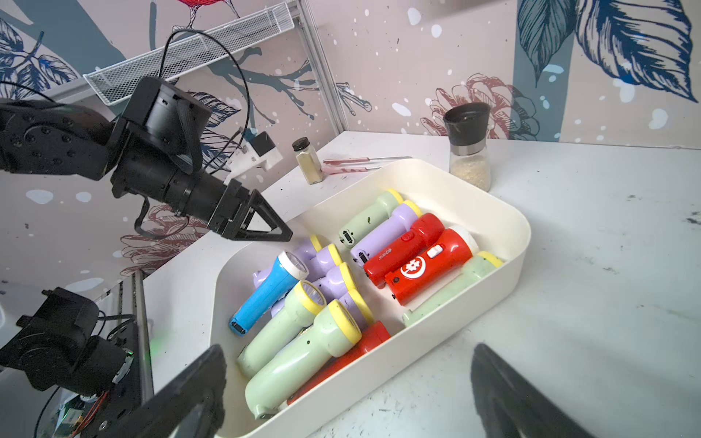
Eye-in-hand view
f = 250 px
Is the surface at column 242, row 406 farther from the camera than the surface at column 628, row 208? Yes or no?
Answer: no
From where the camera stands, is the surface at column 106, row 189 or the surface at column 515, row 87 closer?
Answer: surface at column 515, row 87
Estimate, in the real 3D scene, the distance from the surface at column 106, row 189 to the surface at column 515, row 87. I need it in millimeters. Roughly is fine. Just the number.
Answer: 899
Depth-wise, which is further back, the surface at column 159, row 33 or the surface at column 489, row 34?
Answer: surface at column 159, row 33
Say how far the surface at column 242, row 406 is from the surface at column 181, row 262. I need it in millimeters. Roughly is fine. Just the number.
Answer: 460
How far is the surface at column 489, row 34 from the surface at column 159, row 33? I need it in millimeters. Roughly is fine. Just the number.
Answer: 701
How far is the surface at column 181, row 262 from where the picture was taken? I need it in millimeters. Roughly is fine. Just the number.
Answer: 594
